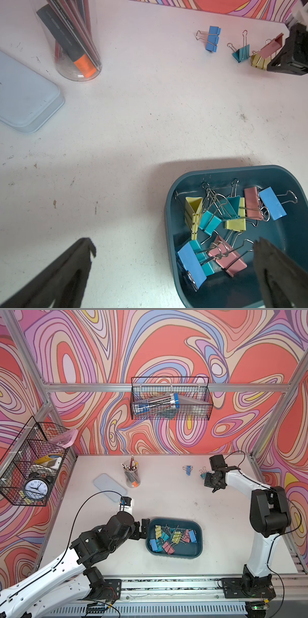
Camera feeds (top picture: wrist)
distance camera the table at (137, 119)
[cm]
34 cm

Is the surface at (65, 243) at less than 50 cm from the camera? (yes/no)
yes

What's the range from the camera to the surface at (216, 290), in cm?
24 cm

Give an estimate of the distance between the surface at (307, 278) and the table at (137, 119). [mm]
312 mm

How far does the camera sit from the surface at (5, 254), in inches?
9 in

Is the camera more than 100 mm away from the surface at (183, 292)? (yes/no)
yes

